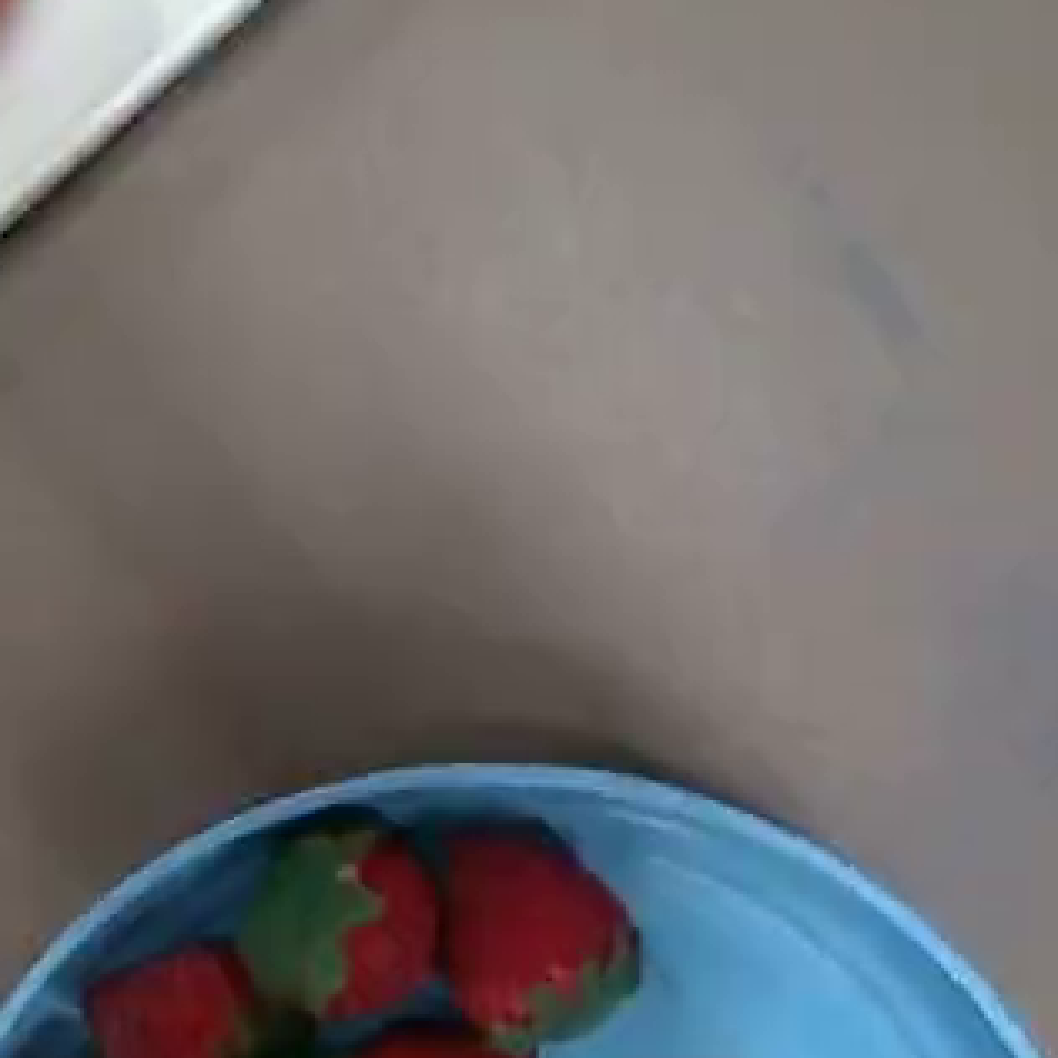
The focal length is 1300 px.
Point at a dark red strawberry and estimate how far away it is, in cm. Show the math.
Pixel: (537, 935)
Endpoints: (544, 835), (544, 1042)
Apparent size = 1042 - 835 = 207 px
True size ~ 3.2 cm
Distance from the camera = focal length * true size / apparent size = 1300 * 3.2 / 207 = 20.1 cm
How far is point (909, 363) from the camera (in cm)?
21.1
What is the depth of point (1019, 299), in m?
0.21
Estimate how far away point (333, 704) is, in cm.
22.5
